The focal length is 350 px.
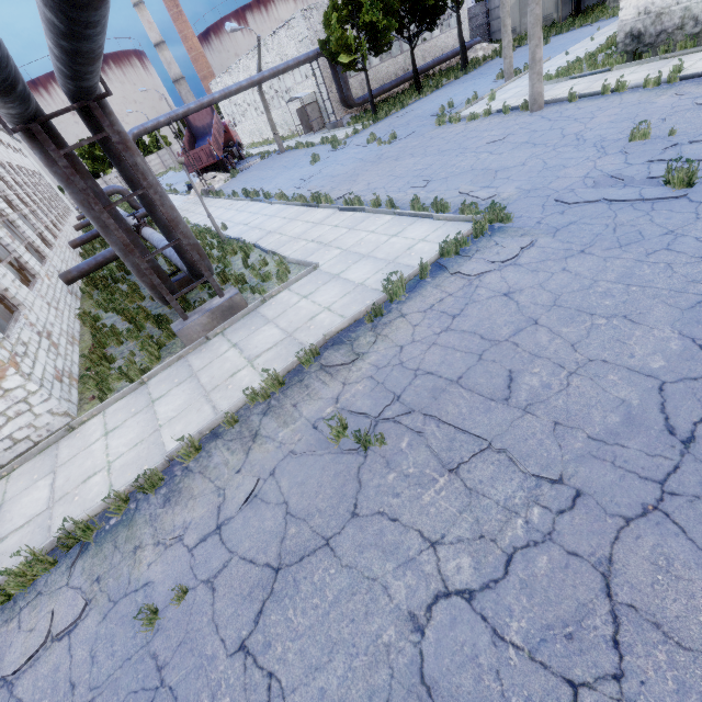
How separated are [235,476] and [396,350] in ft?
10.2

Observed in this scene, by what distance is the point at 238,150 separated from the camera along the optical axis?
3584 cm

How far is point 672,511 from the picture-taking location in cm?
302

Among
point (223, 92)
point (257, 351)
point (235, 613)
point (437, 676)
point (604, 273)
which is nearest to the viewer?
point (437, 676)

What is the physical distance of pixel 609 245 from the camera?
597 cm

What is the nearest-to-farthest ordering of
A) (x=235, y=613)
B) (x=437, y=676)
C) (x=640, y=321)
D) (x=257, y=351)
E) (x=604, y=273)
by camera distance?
(x=437, y=676) → (x=235, y=613) → (x=640, y=321) → (x=604, y=273) → (x=257, y=351)

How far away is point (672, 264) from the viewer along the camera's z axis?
5137 mm

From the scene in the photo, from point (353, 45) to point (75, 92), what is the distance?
2345 centimetres

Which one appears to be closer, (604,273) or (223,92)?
(604,273)

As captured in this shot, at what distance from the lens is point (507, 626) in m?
2.84

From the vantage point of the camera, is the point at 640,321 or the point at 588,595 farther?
the point at 640,321

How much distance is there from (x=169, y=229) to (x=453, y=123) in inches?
579

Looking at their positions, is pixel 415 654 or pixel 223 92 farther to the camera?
pixel 223 92

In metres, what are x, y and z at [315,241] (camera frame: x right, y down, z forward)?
(-1.12, -3.44, 11.07)

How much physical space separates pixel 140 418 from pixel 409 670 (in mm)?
6350

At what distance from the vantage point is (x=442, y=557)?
11.0 feet

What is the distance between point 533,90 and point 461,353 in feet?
43.8

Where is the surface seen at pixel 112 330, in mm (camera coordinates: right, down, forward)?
(-7046, -599, 10367)

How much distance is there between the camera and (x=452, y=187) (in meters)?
10.5

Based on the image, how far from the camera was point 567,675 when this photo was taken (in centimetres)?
254

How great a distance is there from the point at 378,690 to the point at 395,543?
3.64ft

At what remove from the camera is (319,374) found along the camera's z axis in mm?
6066

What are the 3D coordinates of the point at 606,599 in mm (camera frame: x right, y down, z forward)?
(2005, 1953, 2760)
